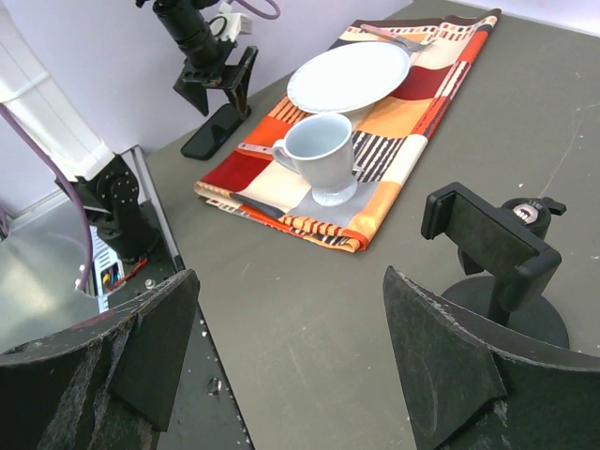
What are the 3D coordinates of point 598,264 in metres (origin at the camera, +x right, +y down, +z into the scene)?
(0.287, 0.035, 0.349)

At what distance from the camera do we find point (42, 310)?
21.26 inches

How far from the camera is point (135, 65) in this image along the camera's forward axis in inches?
26.73

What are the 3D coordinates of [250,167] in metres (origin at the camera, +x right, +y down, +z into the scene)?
(-0.080, -0.099, 0.597)

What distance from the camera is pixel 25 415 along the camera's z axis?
0.06m

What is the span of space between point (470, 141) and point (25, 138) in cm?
54.4

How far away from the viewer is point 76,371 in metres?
0.07

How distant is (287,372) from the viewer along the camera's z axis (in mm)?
376

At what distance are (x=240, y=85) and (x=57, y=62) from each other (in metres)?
0.32

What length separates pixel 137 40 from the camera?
657mm

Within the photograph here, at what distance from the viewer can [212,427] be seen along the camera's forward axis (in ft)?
1.18

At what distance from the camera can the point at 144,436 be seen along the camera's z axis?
0.10 meters

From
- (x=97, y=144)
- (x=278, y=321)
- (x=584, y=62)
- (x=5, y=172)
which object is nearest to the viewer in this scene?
(x=278, y=321)

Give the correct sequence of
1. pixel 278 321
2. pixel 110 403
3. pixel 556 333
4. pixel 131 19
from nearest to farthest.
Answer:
pixel 110 403
pixel 556 333
pixel 278 321
pixel 131 19

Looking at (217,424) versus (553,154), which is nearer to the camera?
(217,424)

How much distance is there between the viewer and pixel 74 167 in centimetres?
42.7

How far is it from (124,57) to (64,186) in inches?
13.40

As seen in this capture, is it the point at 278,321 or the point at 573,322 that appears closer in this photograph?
the point at 573,322

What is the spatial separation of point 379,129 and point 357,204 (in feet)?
0.50

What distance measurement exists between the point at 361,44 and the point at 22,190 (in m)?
0.71

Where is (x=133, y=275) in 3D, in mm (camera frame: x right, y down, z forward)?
(-237, 67, 521)

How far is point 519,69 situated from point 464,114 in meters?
0.13

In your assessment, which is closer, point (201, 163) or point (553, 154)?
point (553, 154)
